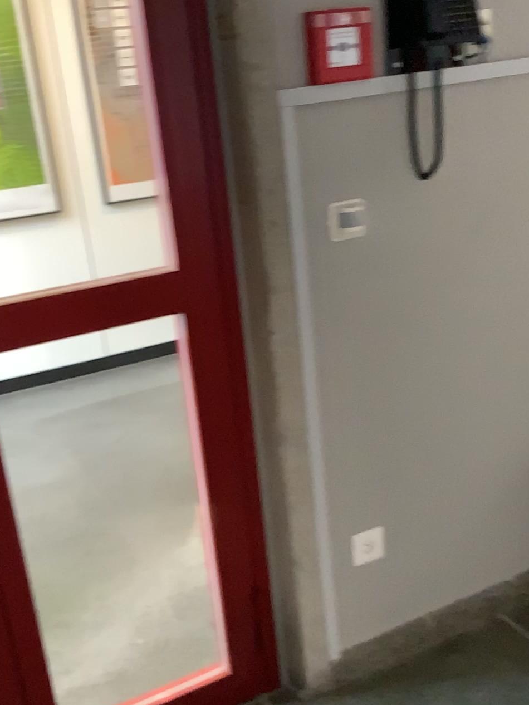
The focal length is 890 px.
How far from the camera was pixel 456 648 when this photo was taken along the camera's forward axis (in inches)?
90.6

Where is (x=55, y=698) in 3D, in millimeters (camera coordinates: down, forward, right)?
(867, 2233, -522)

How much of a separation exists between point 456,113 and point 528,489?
104 centimetres

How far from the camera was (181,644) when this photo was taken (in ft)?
8.05

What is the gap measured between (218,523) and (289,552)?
187 millimetres

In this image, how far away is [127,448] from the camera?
3.75 metres

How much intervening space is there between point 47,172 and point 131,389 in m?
1.11

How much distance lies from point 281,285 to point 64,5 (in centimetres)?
290

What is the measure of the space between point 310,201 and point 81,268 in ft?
8.96

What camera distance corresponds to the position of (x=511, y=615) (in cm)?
241

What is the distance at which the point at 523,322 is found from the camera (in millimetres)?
2269

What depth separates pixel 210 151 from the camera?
181 cm

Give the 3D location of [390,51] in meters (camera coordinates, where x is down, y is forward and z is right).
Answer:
(-0.61, 1.83, 0.26)

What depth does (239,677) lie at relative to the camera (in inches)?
85.3

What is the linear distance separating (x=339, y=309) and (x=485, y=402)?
54 cm

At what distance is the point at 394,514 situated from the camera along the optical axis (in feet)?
7.29

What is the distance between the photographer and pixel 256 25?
174cm

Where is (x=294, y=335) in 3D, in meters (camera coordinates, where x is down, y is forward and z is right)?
(-0.04, 1.91, 0.06)
